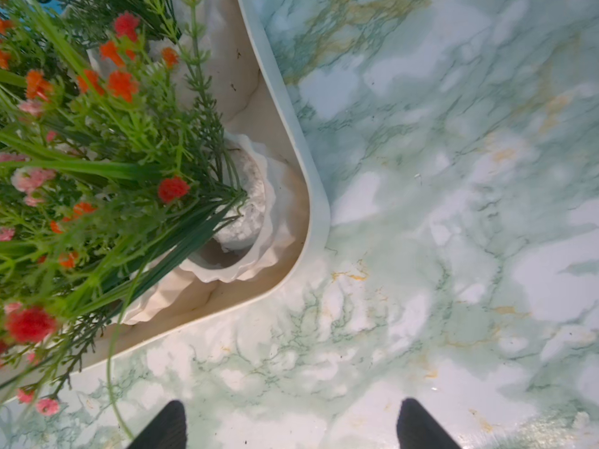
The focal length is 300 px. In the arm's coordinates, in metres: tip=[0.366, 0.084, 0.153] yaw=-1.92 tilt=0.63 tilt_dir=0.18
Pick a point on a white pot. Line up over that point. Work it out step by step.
White pot: at (215, 263)
Where the gripper would land: (349, 331)
Offset right in the picture ≈ -0.069 m
Offset up in the picture ≈ 0.045 m
Picture right, in the arm's axes = (cos(yaw), sin(yaw)) = (cos(-1.92), sin(-1.92)) = (-0.342, -0.940)
Picture up, in the arm's axes = (-sin(yaw), cos(yaw)) = (0.940, -0.342)
Move = offset right · picture right + offset up · picture up = -0.069 · (-0.342, -0.940) + 0.045 · (0.940, -0.342) = (0.066, 0.049) m
Target = tip + move = (0.366, 0.084) + (0.066, 0.049) = (0.432, 0.133) m
Length of the move = √(0.066² + 0.049²) = 0.082 m
Lined up before moving (within 0.02 m)? 0.082 ≥ 0.02, so no
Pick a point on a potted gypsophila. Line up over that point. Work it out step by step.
Potted gypsophila: at (80, 183)
Where the gripper would land: (349, 331)
Offset right in the picture ≈ -0.082 m
Offset up in the picture ≈ 0.074 m
Picture right, in the arm's axes = (cos(yaw), sin(yaw)) = (cos(-1.92), sin(-1.92)) = (-0.342, -0.940)
Picture up, in the arm's axes = (-sin(yaw), cos(yaw)) = (0.940, -0.342)
Move = offset right · picture right + offset up · picture up = -0.082 · (-0.342, -0.940) + 0.074 · (0.940, -0.342) = (0.098, 0.052) m
Target = tip + move = (0.366, 0.084) + (0.098, 0.052) = (0.464, 0.136) m
Length of the move = √(0.098² + 0.052²) = 0.111 m
Lined up before moving (within 0.02 m)? 0.111 ≥ 0.02, so no
